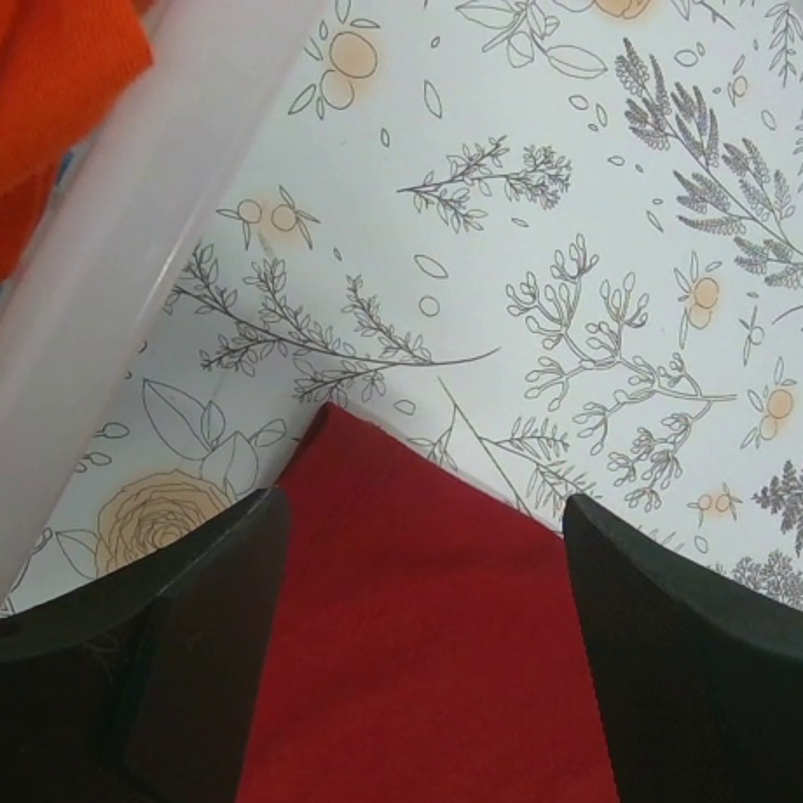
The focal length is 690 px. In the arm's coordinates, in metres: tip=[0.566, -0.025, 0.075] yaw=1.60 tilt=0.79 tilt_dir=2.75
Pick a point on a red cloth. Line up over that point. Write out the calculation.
Red cloth: pixel (426, 702)
Spot straight below the gripper: (350, 456)
Offset right in the image: about 0.025 m
Offset up in the image: about -0.087 m
Image right, in the arm's axes = (cos(yaw), sin(yaw)) = (cos(1.60), sin(1.60)) = (-0.029, 1.000)
Image up, in the arm's axes = (-sin(yaw), cos(yaw)) = (-1.000, -0.029)
Move = offset right * image right + offset up * image up = 0.025 * (-0.029, 1.000) + (-0.087) * (-1.000, -0.029) = (0.086, 0.028) m
Goal = tip + move = (0.566, -0.025) + (0.086, 0.028) = (0.652, 0.003) m
Distance to move = sqrt(0.086^2 + 0.028^2) = 0.090 m
Lined up before the move (within 0.02 m)? 0.090 >= 0.02, so no
